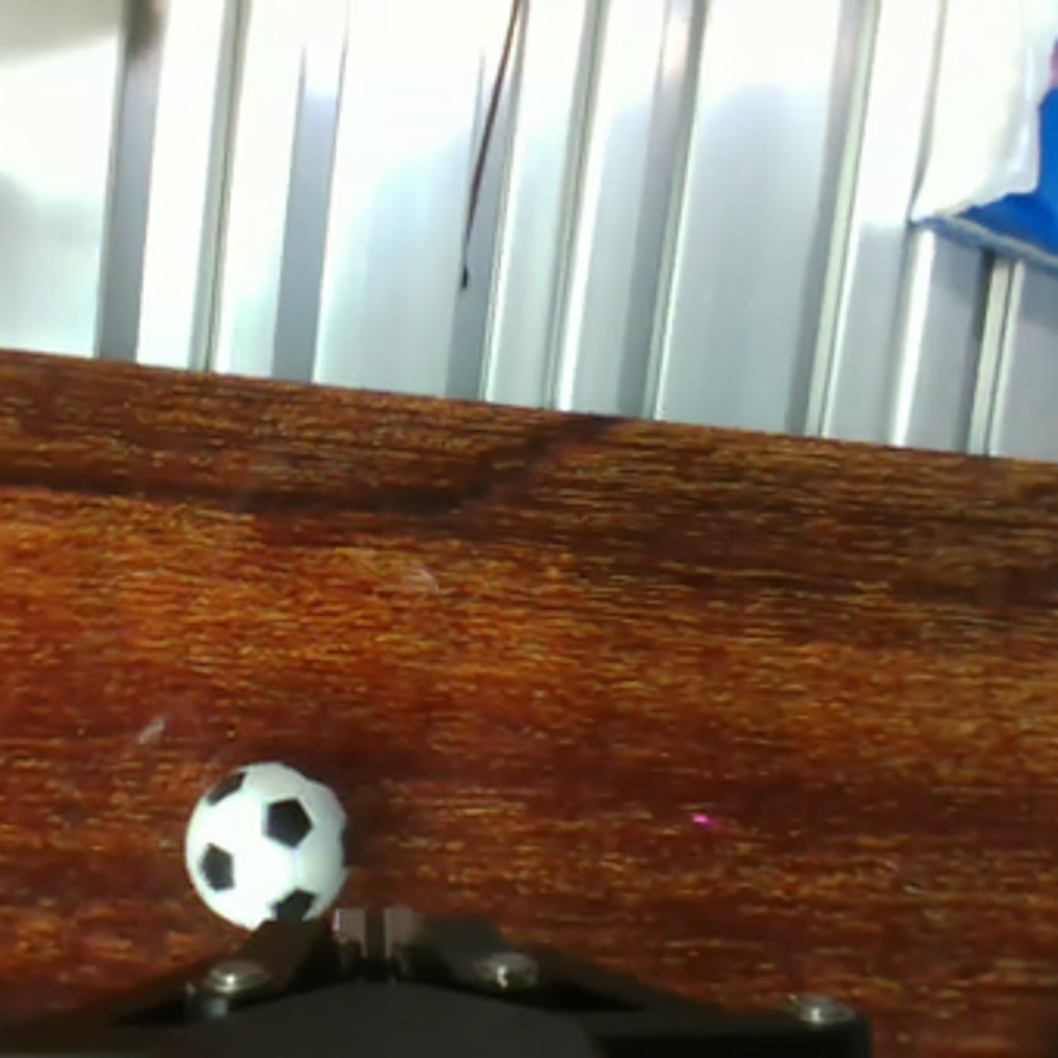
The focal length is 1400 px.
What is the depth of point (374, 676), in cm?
32.4
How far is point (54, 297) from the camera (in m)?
0.314
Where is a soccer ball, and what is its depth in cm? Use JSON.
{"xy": [269, 823], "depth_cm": 29.2}
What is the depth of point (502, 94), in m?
0.318
